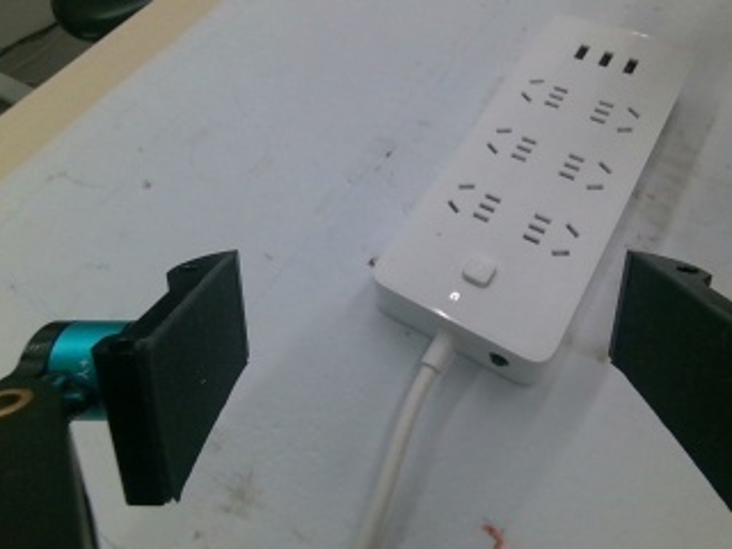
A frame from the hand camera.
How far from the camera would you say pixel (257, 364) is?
Somewhere near 0.237 m.
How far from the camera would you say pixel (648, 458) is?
Somewhere near 0.197 m.
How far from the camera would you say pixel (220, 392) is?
Somewhere near 0.095 m.
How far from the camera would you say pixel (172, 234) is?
Somewhere near 0.286 m.
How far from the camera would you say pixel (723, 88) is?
Somewhere near 0.309 m.
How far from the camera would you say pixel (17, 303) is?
Somewhere near 0.273 m.
